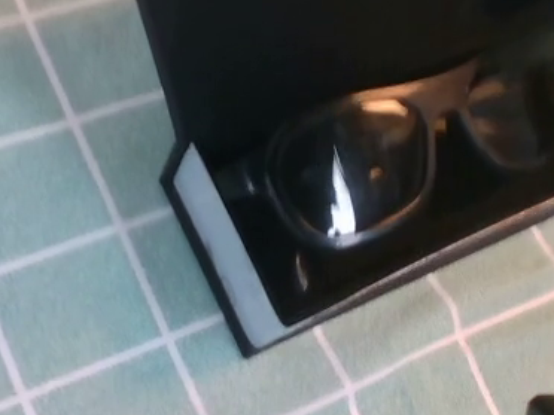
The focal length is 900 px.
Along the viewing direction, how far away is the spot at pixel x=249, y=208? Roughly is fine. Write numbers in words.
Two hundred seventy-five millimetres
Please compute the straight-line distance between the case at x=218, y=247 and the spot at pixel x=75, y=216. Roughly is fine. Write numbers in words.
Forty-nine millimetres
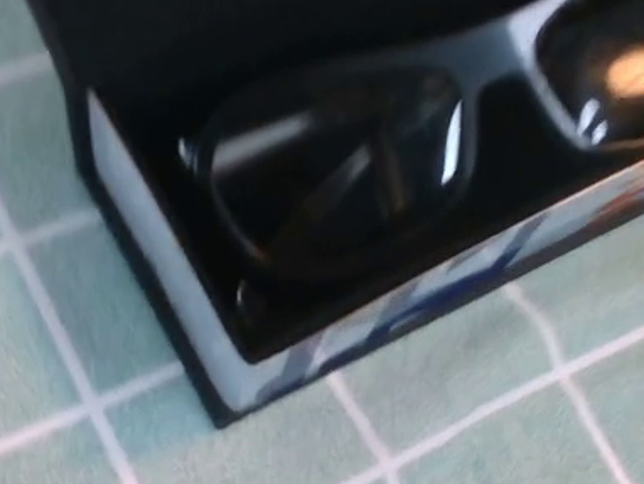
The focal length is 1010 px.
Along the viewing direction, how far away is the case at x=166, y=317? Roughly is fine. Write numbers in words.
Two hundred eighteen millimetres
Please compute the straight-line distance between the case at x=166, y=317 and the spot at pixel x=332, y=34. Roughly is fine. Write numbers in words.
Sixty-nine millimetres
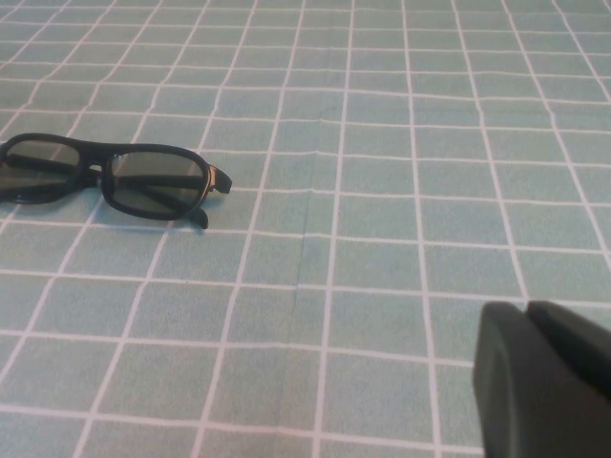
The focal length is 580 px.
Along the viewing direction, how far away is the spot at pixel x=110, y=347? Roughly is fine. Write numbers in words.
Two hundred seventy-six millimetres
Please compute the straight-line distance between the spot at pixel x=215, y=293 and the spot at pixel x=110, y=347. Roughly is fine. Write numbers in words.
Fifty-six millimetres
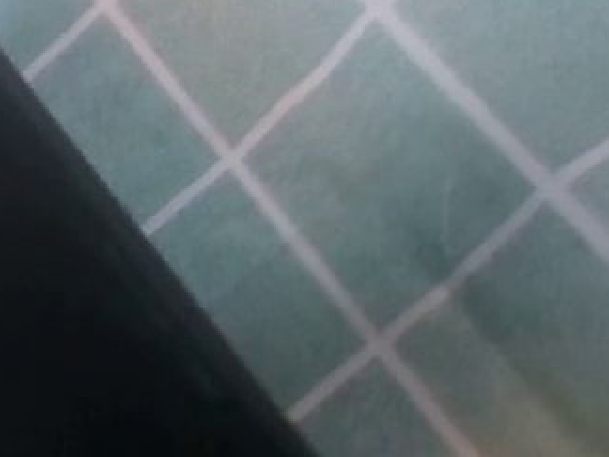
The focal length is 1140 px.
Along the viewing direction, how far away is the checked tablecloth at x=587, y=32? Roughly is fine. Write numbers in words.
Two hundred sixteen millimetres
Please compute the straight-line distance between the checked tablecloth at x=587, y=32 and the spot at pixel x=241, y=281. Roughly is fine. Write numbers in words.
Eighty millimetres
